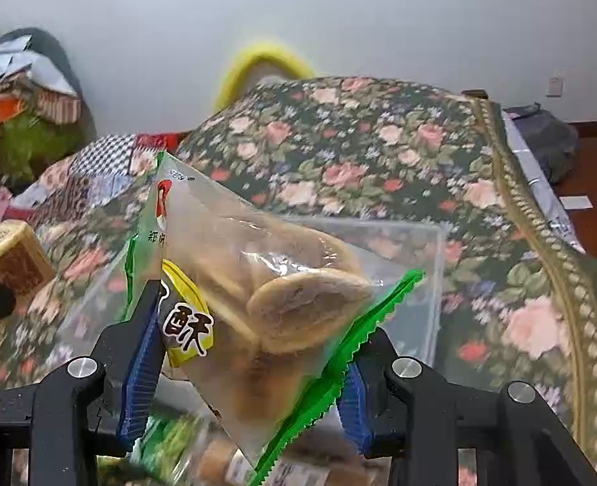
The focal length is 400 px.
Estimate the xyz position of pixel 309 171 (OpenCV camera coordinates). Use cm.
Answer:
(1.7, -10.7, 59.7)

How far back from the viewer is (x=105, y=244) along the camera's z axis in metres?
0.45

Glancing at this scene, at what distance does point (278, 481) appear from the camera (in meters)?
0.21

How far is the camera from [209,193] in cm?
11.7

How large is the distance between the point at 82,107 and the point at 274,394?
1889 millimetres

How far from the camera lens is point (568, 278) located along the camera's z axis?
289 millimetres

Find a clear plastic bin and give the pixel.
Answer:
(424, 289)

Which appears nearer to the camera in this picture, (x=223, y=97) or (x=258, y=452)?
(x=258, y=452)

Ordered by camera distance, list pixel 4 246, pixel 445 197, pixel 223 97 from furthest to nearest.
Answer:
pixel 223 97 > pixel 445 197 > pixel 4 246

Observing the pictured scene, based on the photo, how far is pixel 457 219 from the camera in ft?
1.56

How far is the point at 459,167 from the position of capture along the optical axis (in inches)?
21.61

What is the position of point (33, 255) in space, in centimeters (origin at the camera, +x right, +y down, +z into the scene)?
(-14.1, 1.0, 18.0)

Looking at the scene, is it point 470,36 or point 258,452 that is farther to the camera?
point 470,36

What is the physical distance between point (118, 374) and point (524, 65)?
1.79 meters

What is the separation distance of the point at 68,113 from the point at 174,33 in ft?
1.93

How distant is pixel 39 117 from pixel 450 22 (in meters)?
1.75

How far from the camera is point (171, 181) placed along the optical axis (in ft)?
0.39

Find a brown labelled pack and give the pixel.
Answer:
[291, 478]

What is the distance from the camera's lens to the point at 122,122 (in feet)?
5.53
